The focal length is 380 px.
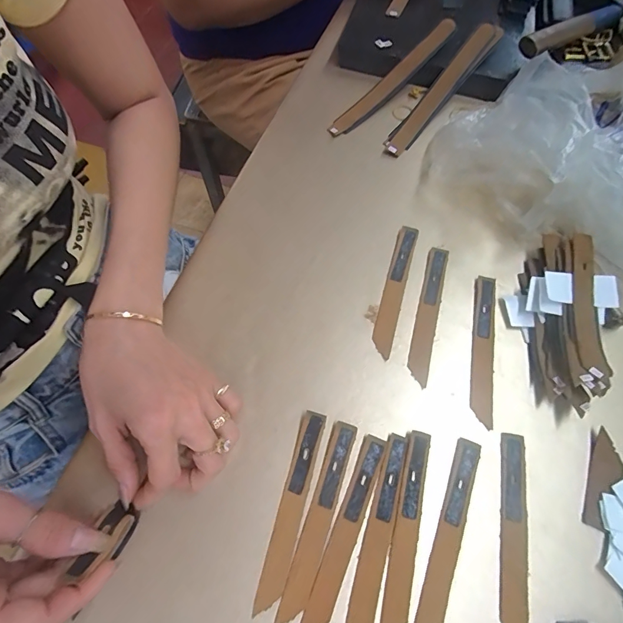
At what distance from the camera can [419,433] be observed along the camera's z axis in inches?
11.01

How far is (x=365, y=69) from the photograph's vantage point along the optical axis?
16.99 inches

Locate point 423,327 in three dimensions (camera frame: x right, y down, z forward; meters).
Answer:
(0.092, 0.013, 0.317)

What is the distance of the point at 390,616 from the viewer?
239mm

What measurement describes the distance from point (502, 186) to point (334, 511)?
31.3cm

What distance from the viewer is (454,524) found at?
25.8 centimetres

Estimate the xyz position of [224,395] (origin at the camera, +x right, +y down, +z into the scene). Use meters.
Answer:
(-0.062, 0.060, 0.273)

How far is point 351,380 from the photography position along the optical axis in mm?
300

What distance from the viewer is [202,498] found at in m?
0.264

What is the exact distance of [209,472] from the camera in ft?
0.810

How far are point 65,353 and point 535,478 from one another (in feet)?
1.287

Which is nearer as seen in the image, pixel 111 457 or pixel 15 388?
pixel 111 457

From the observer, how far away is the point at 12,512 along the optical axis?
209 millimetres

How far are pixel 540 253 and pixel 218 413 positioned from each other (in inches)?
11.57

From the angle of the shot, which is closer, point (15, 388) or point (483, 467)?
point (483, 467)

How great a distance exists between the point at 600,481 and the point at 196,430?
28.0 cm

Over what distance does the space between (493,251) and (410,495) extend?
221mm

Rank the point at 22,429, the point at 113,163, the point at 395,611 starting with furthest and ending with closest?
1. the point at 22,429
2. the point at 113,163
3. the point at 395,611

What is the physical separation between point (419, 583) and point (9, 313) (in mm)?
352

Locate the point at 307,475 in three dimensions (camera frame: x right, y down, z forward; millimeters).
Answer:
(-3, 116, 271)

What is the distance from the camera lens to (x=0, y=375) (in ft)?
1.045

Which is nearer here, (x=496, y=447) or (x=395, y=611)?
(x=395, y=611)

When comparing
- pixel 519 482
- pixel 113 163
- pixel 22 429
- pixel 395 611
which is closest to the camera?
pixel 395 611
